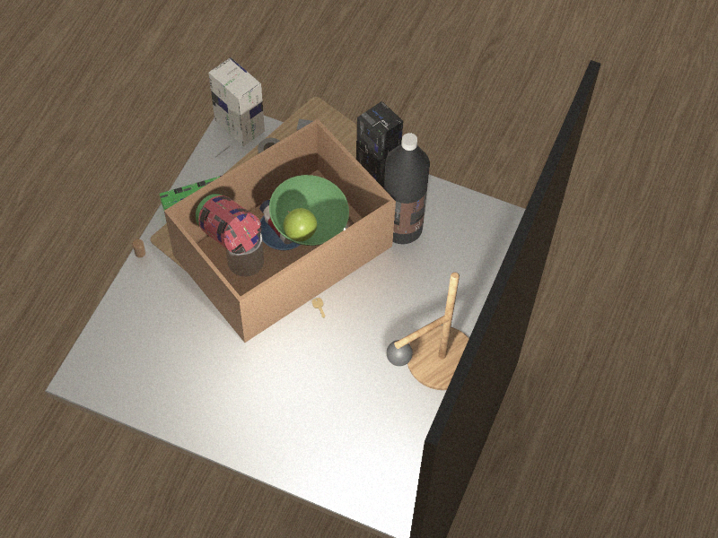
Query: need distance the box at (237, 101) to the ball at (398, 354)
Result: 0.70 meters.
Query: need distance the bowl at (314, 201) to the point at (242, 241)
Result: 0.22 meters.
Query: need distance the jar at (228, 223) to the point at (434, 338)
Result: 0.48 meters.
